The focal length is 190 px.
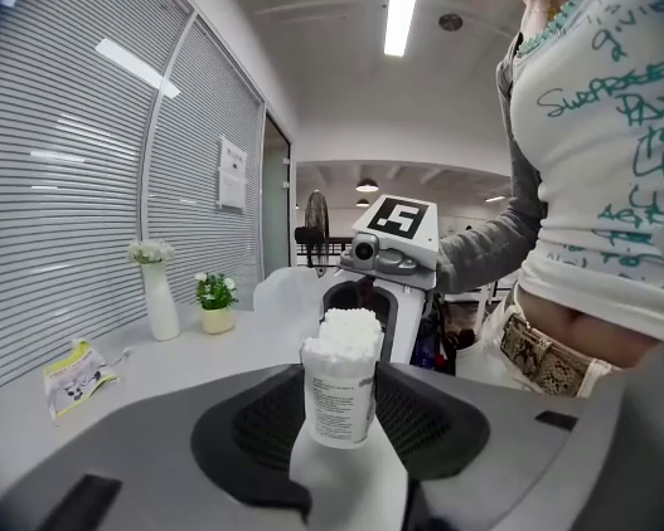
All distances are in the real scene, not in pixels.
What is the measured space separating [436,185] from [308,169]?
2.630 meters

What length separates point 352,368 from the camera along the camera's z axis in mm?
86

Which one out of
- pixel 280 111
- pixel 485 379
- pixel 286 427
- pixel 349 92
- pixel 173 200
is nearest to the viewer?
pixel 286 427

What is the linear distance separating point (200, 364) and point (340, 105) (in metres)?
3.390

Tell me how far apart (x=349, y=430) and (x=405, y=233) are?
0.172 m

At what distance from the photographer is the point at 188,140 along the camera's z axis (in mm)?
805

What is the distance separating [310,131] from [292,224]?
145.7 centimetres

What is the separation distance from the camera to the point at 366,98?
2.324m

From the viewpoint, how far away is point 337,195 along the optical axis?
154.52 inches

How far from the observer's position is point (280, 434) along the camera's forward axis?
0.223 feet

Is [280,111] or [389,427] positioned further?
[280,111]

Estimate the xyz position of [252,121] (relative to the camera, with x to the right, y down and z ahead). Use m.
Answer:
(-0.732, -1.309, 1.419)

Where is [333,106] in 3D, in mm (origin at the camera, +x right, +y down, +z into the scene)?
(-4, -2443, 2404)

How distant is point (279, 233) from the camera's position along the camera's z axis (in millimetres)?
2623

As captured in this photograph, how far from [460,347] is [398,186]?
4.006 metres

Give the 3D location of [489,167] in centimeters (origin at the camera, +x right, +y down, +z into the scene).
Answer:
(249.4, -157.7, 227.5)

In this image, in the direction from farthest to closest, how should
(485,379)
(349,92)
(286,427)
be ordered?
(349,92) → (485,379) → (286,427)

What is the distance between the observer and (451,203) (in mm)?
3499

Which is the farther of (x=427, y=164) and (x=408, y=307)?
(x=427, y=164)

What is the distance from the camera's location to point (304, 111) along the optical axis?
245.9 centimetres

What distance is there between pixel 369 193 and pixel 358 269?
4051 mm

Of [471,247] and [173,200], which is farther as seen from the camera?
[173,200]

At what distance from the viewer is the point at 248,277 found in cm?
161.3
